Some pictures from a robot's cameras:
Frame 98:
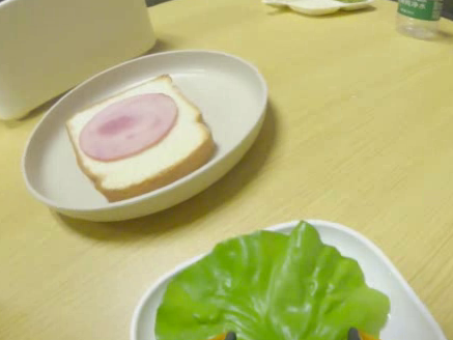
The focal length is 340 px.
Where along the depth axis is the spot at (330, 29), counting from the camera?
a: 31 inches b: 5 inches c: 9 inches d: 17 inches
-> d
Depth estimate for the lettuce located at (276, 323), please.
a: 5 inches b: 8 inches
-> a
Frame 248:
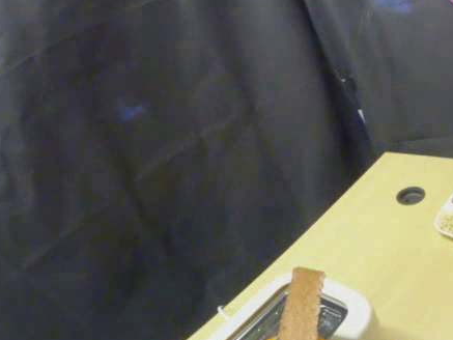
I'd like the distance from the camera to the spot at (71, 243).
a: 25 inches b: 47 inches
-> a
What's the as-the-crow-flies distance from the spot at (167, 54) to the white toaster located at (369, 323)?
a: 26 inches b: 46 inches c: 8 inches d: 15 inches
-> a
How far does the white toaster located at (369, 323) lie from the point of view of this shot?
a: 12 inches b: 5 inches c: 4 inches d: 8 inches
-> d
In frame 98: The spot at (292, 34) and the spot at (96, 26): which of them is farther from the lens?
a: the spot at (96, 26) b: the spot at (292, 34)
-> b
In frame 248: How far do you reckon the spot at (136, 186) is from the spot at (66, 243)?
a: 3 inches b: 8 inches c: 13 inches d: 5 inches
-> b
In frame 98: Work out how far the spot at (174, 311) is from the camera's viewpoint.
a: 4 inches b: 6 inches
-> b
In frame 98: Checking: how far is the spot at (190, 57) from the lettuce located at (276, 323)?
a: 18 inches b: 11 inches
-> b
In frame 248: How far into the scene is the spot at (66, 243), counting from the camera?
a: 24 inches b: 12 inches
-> a
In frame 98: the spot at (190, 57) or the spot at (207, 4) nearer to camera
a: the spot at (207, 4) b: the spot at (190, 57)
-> b
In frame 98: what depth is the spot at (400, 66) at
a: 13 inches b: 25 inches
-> a
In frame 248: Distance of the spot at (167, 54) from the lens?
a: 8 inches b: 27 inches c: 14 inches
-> b
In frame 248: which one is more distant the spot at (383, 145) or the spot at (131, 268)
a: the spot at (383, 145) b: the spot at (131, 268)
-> a
